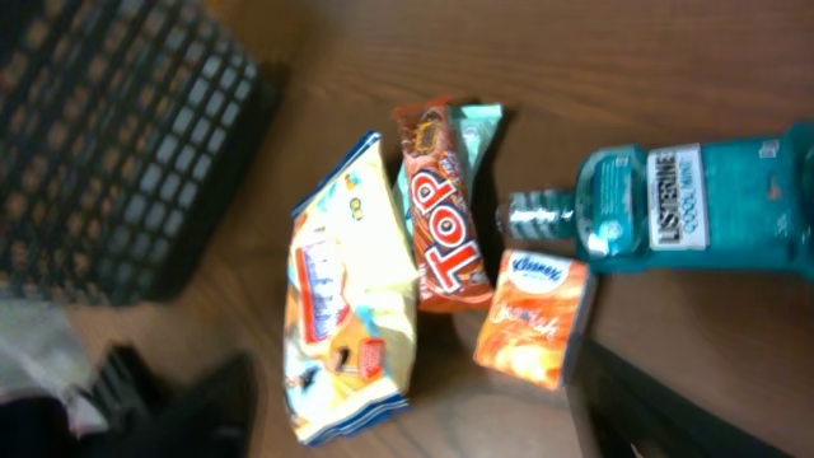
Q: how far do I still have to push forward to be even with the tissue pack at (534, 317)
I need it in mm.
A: 120
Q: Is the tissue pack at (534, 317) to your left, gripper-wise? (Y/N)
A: N.
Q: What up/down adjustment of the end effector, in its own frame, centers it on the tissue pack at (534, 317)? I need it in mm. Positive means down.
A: 73
